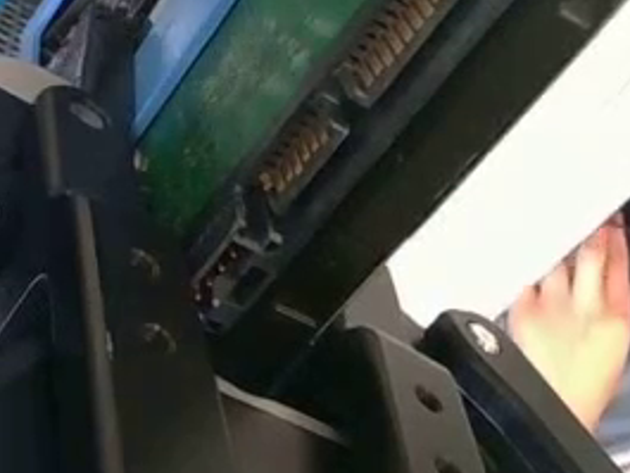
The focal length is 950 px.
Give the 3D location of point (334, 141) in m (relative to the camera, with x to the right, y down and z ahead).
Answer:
(0.002, -0.010, 0.102)

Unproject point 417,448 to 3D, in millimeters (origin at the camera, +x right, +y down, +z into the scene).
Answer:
(9, 20, 95)

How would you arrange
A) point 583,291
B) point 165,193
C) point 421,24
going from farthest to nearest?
1. point 583,291
2. point 165,193
3. point 421,24

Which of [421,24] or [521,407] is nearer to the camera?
[421,24]

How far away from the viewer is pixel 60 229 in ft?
0.294

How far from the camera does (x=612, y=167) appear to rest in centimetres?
52.9

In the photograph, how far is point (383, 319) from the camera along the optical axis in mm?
123

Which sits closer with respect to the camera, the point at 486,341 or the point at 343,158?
the point at 343,158

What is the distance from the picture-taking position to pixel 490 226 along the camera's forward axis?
544 mm

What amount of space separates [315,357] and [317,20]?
40 mm

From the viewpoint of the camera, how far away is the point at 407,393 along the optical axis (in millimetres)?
102

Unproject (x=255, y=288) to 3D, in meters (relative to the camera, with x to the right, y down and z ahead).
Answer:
(-0.007, 0.006, 0.110)

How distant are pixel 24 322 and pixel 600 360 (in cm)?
59.6

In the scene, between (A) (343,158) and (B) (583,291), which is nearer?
(A) (343,158)

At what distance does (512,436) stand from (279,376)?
2.7cm

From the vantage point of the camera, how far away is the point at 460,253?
0.555 meters

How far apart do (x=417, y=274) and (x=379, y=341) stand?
455mm

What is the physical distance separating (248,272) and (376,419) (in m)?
0.022

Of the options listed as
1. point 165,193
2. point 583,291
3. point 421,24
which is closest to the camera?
point 421,24

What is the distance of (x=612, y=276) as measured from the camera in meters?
0.648

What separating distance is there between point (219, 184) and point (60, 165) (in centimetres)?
2.0

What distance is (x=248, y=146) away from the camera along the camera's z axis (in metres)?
0.107

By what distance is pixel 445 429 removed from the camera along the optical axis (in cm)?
10.0
